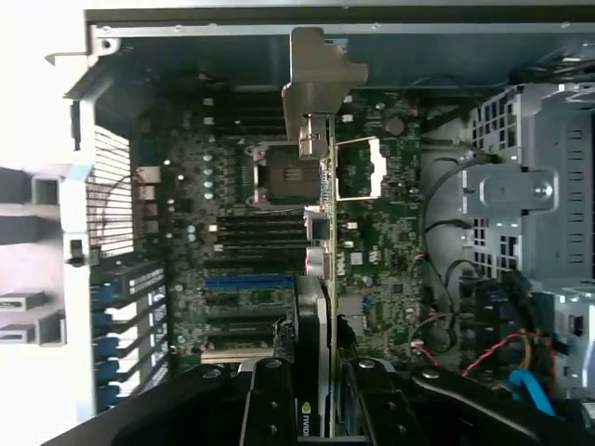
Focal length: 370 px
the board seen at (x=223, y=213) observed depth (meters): 0.404
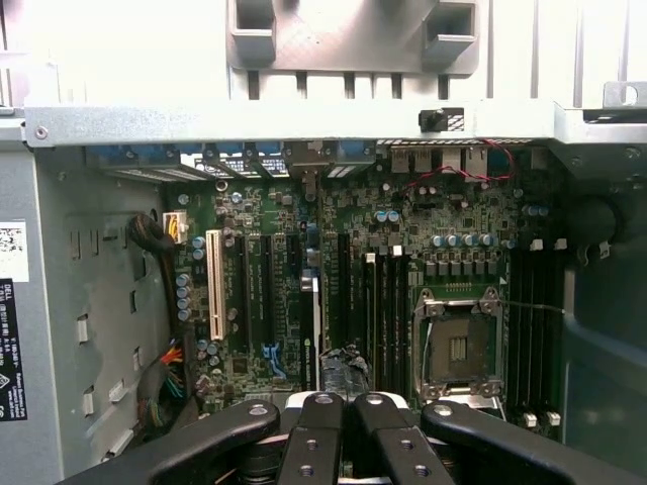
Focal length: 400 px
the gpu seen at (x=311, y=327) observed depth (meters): 0.255
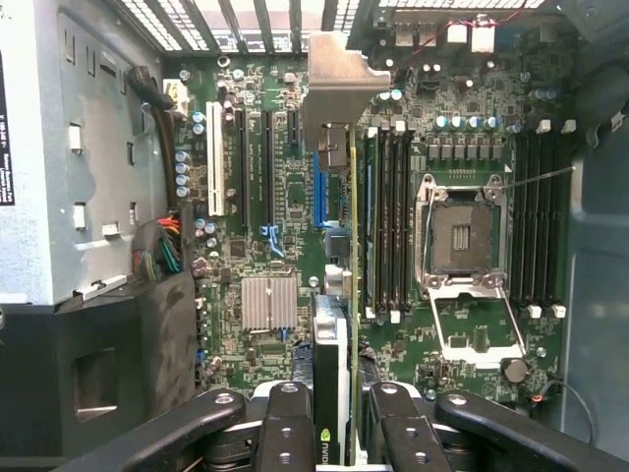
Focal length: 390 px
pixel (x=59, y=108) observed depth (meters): 0.177
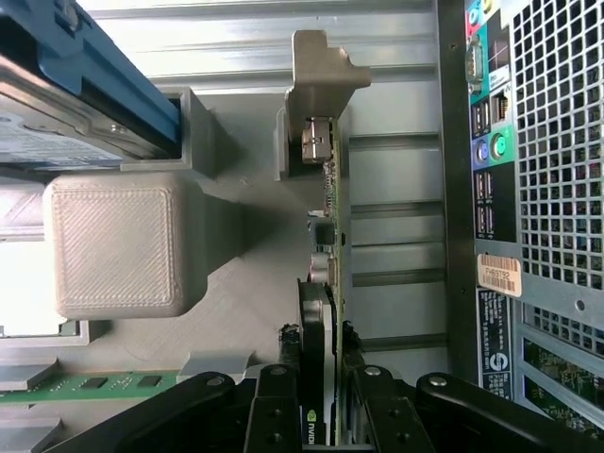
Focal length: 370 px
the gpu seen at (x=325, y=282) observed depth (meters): 0.150
